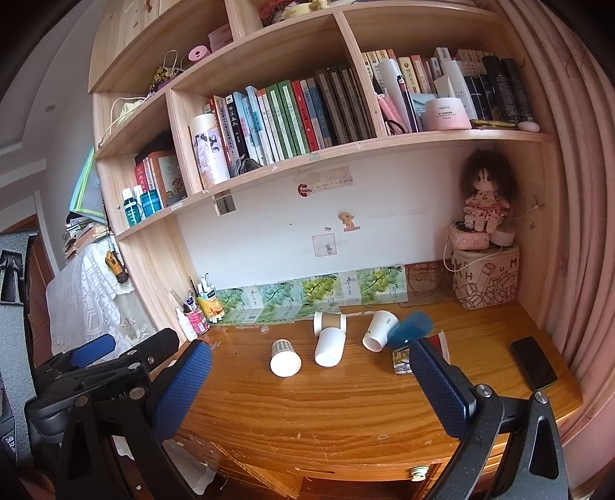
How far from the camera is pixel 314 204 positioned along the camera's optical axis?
26.51 inches

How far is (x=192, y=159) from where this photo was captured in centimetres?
42.0

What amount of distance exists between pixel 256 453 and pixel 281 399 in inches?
5.54

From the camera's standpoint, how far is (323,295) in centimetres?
79.3

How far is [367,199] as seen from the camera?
0.633m

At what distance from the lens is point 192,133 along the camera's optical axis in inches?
15.64

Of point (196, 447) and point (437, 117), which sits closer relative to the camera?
point (437, 117)

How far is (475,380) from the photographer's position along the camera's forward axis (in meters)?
0.348

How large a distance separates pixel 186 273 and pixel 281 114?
0.671 m

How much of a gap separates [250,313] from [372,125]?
73.6 centimetres

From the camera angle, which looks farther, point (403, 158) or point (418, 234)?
point (418, 234)

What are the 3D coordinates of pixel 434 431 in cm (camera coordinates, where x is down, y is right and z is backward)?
(27.0, 20.7, -29.1)

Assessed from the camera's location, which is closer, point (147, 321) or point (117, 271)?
point (117, 271)

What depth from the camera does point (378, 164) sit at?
0.584 meters

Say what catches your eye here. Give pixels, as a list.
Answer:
- black phone (533, 362)

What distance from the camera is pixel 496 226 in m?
0.469

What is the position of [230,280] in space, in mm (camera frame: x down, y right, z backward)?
(34, -307, -860)

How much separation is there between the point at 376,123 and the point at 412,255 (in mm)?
454
